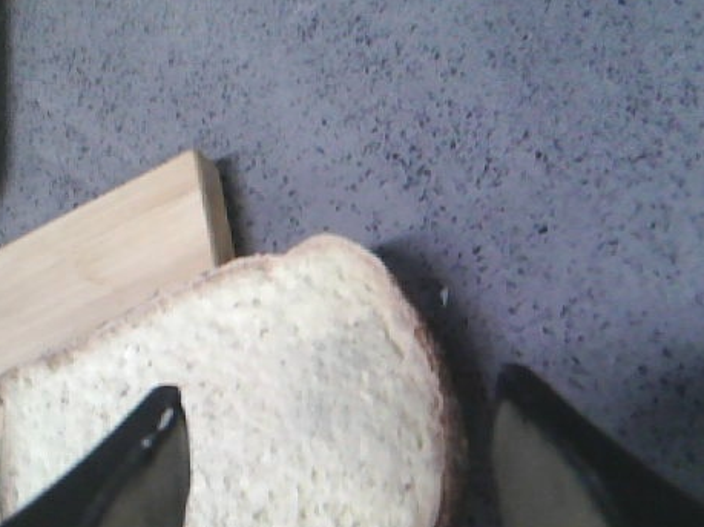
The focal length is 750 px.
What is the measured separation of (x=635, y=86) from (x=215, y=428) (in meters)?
0.165

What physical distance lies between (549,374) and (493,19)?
0.135 meters

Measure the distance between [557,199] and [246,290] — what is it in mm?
99

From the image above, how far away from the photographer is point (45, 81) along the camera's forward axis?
373mm

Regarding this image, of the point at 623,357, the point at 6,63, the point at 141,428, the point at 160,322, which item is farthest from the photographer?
the point at 6,63

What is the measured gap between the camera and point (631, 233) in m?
0.220

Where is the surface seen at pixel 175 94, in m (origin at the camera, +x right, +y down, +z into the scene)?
(-0.078, -0.075, 0.329)

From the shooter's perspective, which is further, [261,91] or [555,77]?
[261,91]

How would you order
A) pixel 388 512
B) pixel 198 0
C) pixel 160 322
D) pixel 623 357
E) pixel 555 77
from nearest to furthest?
pixel 388 512 → pixel 623 357 → pixel 160 322 → pixel 555 77 → pixel 198 0

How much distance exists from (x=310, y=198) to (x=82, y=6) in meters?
0.205

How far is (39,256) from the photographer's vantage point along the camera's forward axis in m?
0.293

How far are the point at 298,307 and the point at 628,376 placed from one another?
9.0 cm

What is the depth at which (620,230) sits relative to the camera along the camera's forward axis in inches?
8.72

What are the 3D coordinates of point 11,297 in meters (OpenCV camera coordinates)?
(-0.131, 0.013, 0.289)

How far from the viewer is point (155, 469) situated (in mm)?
94

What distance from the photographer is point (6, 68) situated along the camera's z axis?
392mm

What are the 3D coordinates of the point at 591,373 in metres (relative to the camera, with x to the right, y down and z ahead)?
(0.064, 0.029, 0.208)

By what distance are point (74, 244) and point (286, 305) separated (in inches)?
4.51

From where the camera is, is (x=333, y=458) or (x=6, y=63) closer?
(x=333, y=458)

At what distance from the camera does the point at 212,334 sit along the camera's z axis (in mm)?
222

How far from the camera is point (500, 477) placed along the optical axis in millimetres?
113

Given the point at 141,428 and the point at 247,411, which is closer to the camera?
the point at 141,428

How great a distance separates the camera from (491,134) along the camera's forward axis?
253 mm
